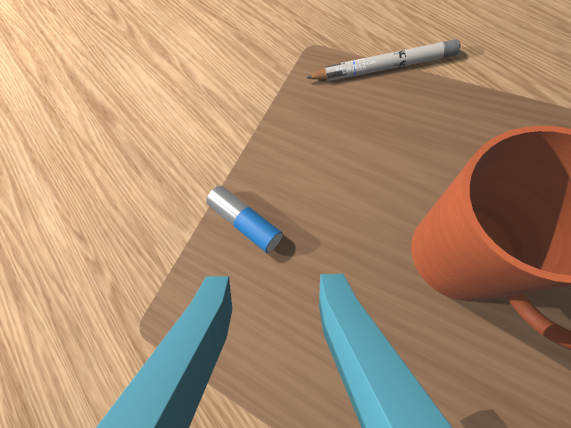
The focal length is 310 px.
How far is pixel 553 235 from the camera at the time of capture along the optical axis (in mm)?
178

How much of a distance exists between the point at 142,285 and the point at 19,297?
124 millimetres

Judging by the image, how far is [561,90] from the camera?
0.260 meters

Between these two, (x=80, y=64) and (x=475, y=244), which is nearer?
(x=475, y=244)

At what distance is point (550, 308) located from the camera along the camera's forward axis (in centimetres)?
20.8

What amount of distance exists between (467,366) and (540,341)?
5.0cm

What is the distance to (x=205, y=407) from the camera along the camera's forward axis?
0.226 metres

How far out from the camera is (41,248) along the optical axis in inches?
11.68

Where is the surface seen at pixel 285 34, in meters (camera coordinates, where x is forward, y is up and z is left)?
(0.335, 0.197, 0.000)

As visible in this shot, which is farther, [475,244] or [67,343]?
[67,343]

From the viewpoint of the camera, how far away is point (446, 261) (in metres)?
0.174

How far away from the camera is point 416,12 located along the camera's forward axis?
0.314 metres

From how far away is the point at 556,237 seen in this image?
176mm

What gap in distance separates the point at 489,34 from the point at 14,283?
1.663ft

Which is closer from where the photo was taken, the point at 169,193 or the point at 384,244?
the point at 384,244

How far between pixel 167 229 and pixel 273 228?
105 millimetres

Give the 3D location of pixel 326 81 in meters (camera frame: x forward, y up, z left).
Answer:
(0.303, 0.131, -0.040)
